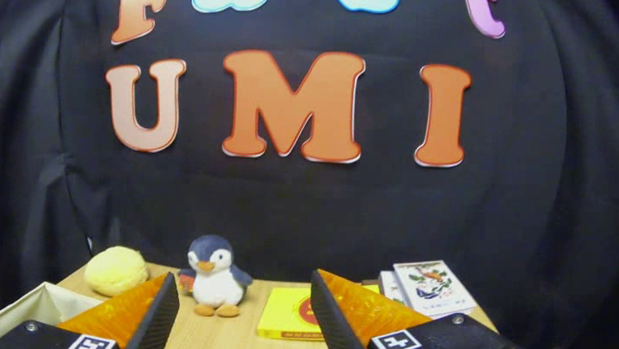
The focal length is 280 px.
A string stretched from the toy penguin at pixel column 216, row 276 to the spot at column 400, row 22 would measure 863 millimeters.
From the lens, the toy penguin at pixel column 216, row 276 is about 565 millimeters away.
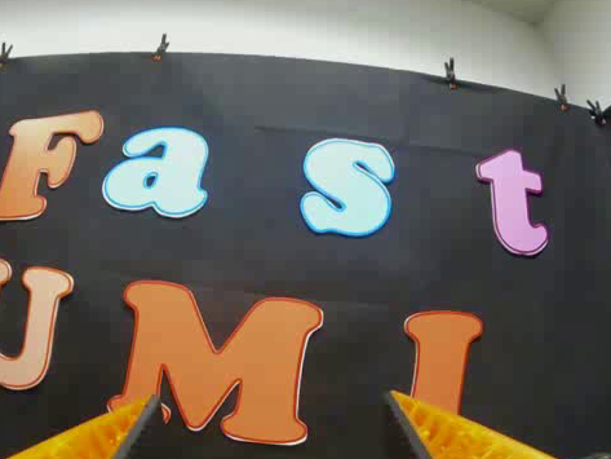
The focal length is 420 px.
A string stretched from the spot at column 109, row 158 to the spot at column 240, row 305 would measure 499 millimeters.
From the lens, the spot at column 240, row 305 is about 737 millimeters away.
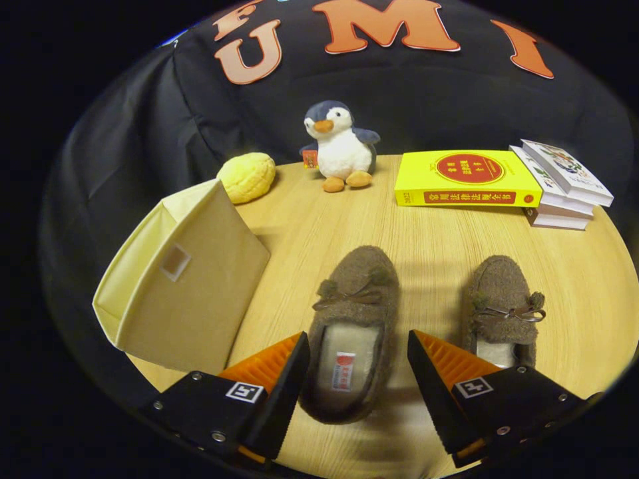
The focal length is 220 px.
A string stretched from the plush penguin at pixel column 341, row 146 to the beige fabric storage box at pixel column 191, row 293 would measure 395 millimeters.
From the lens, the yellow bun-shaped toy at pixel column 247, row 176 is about 495 millimeters away.
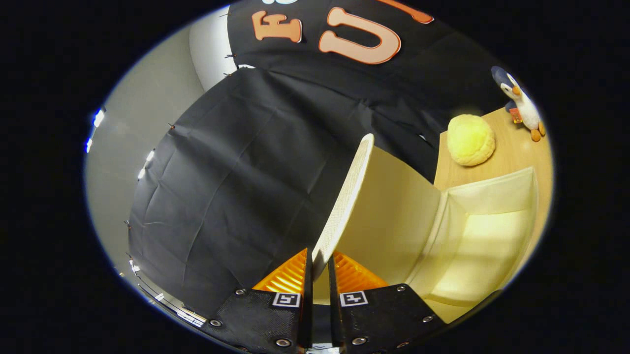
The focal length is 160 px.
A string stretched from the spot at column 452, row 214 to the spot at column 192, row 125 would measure 1159 millimeters.
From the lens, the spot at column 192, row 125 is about 654 millimeters away.
